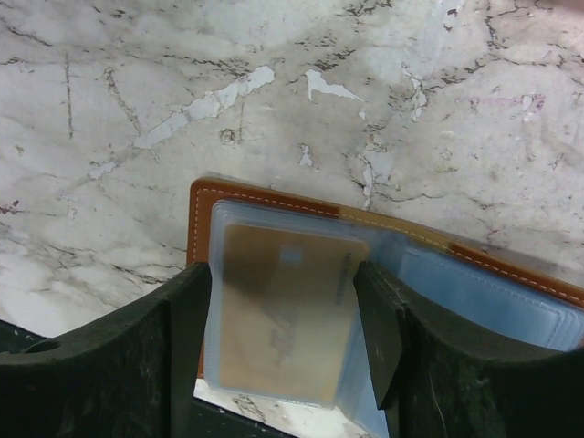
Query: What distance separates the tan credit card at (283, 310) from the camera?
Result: 16.3 centimetres
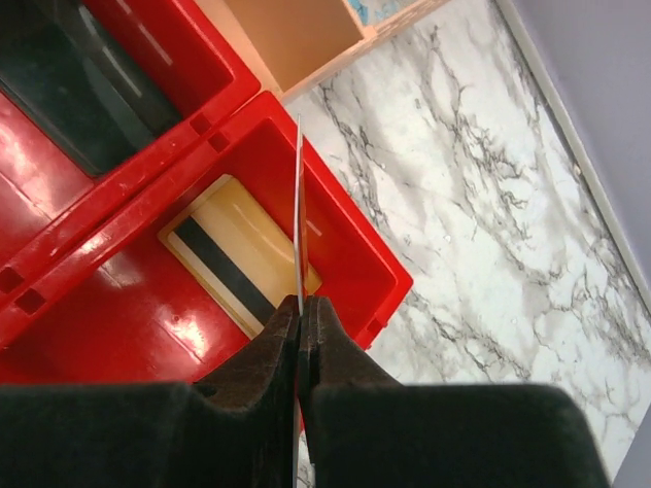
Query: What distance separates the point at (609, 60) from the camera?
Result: 39.6 centimetres
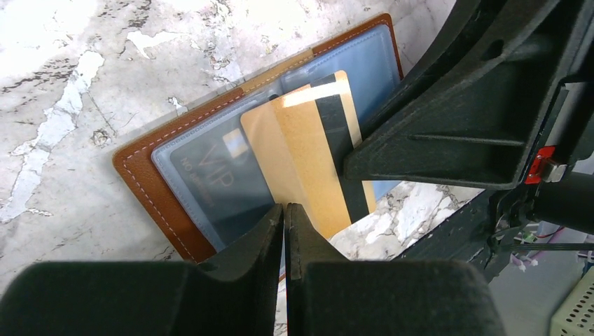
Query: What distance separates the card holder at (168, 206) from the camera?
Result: 12.1 centimetres
